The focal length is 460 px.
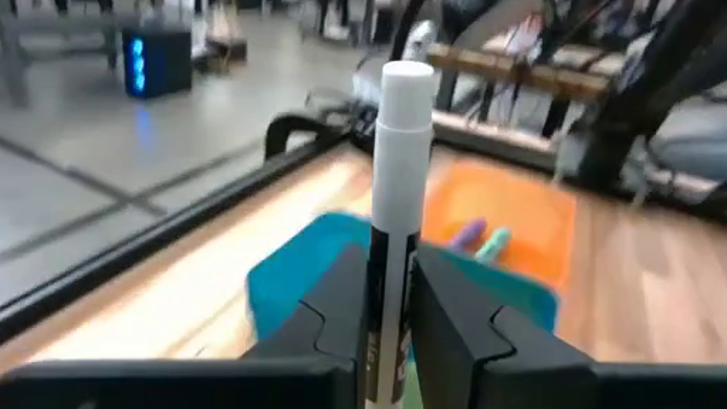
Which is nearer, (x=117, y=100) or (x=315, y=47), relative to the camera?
(x=117, y=100)

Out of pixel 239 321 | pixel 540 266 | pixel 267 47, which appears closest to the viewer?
pixel 239 321

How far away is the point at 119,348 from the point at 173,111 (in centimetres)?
325.6

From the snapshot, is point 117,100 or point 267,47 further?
point 267,47

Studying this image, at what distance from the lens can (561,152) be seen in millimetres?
732

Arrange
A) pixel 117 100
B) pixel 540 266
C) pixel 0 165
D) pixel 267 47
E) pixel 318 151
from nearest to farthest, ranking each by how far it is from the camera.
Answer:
pixel 540 266, pixel 318 151, pixel 0 165, pixel 117 100, pixel 267 47

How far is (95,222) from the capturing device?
1.916m

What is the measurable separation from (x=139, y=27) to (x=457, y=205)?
3.426 m

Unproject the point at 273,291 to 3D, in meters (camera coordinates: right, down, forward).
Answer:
(-0.064, 0.061, 0.325)

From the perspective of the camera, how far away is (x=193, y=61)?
12.978ft

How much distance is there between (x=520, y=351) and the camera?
62 millimetres

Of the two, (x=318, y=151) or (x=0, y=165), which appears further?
(x=0, y=165)

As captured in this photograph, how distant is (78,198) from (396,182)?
2.373 m

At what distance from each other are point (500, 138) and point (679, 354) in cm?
50.0

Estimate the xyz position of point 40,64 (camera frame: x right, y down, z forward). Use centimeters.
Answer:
(-244.0, -105.5, 335.2)

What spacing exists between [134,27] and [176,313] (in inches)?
137.89

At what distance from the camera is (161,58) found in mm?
3424

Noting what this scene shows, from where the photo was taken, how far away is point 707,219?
0.665 m

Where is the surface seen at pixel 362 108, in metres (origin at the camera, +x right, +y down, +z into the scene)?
(-0.002, -0.156, 0.745)

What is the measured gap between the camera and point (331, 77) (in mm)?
4542

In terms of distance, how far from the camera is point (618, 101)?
2.027 ft

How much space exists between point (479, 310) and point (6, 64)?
380.0 cm

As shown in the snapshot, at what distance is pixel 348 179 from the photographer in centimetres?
61.1
